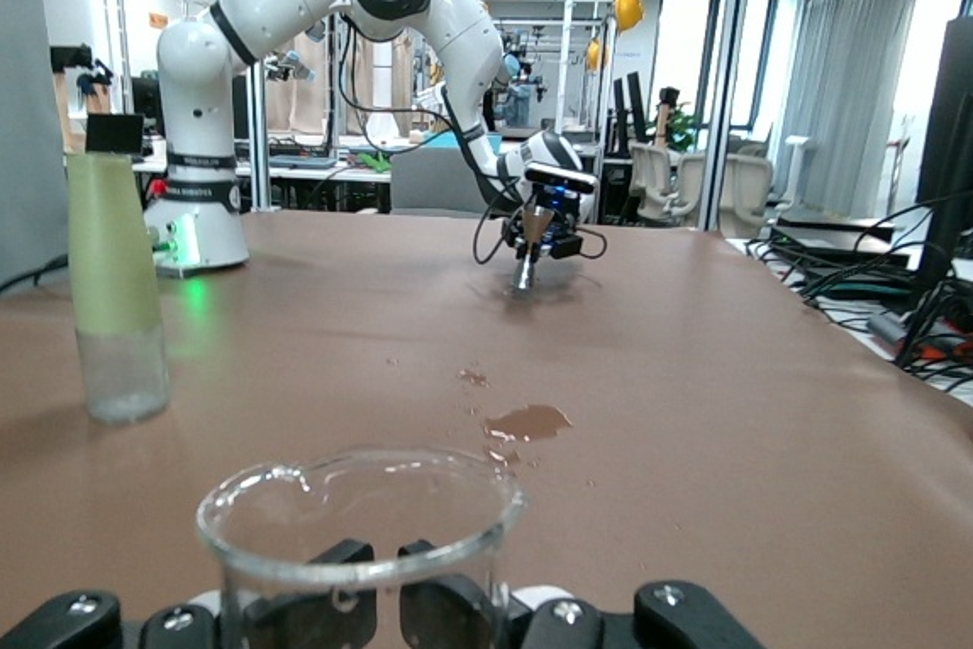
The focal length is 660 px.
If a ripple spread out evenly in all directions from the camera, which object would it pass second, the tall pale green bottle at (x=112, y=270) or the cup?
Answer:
The tall pale green bottle
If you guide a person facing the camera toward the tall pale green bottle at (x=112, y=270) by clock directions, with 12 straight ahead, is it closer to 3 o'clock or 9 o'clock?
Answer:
3 o'clock
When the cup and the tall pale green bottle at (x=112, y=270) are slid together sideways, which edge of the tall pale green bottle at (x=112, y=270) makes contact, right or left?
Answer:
Right
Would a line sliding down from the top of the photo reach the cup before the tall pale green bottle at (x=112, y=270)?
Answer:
No
